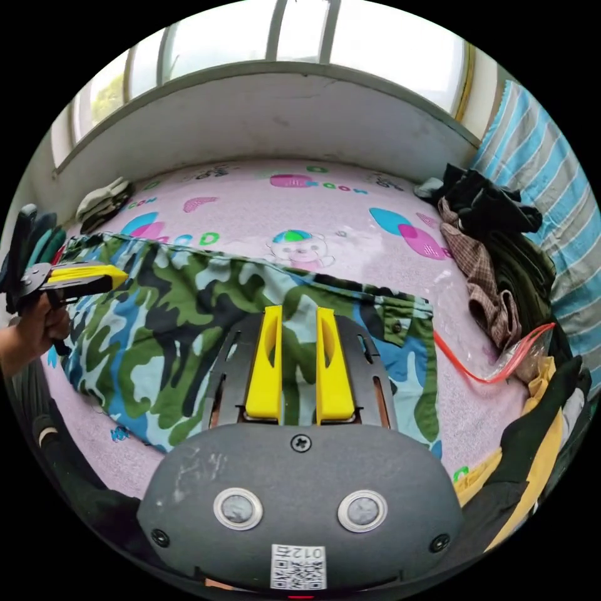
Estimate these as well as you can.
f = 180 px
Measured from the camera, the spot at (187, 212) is 41.7 cm away.
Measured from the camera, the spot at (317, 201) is 46.9 cm away.
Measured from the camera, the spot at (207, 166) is 65.4 cm away.
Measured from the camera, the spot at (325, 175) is 60.5 cm away.
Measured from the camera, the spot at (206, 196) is 46.8 cm away.
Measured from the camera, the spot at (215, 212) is 41.5 cm away.
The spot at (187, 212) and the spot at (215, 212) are 10.1 cm apart.
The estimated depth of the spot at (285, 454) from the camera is 4.1 cm.
